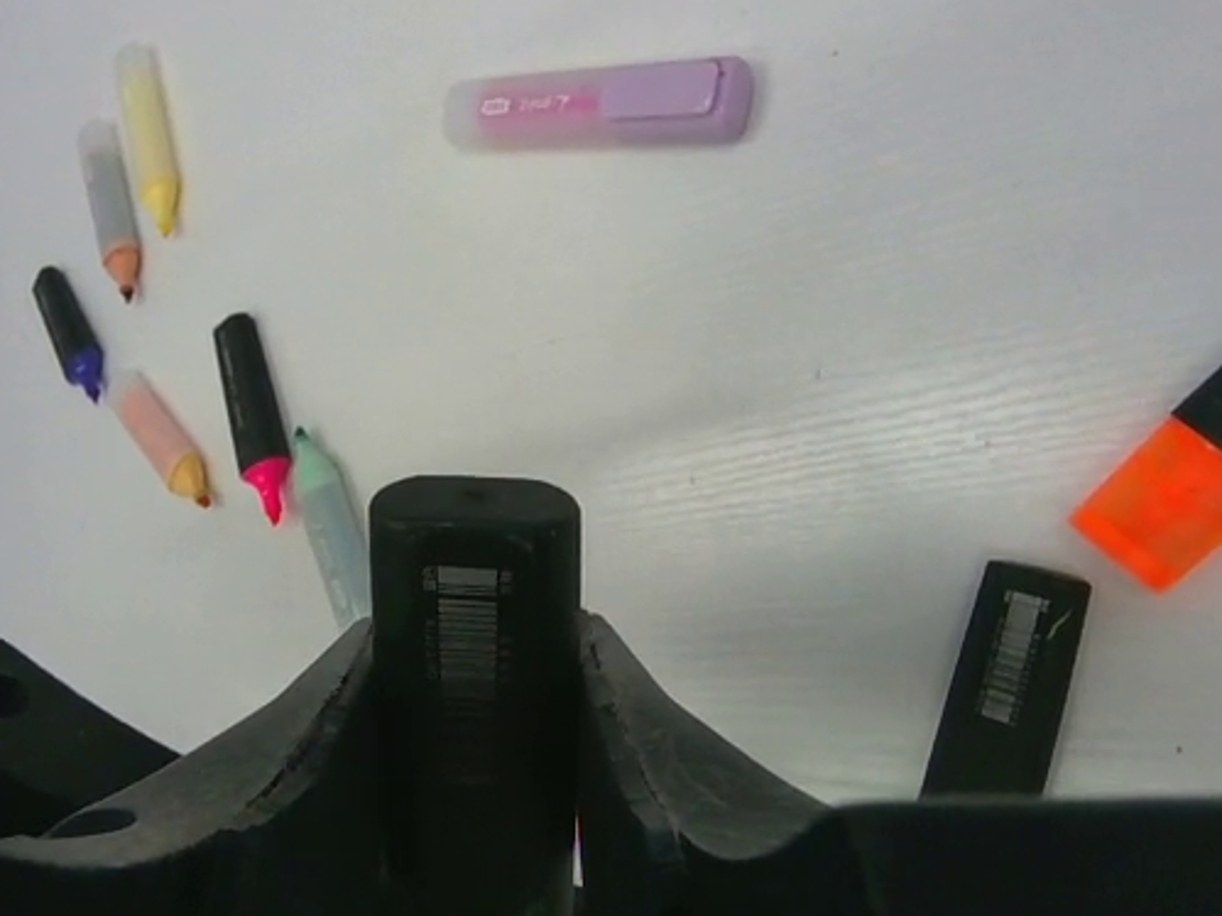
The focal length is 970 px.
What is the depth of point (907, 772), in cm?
26.3
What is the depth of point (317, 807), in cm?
9.4
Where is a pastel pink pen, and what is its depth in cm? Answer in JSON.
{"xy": [696, 101], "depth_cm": 27.9}
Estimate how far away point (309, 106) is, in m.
0.411
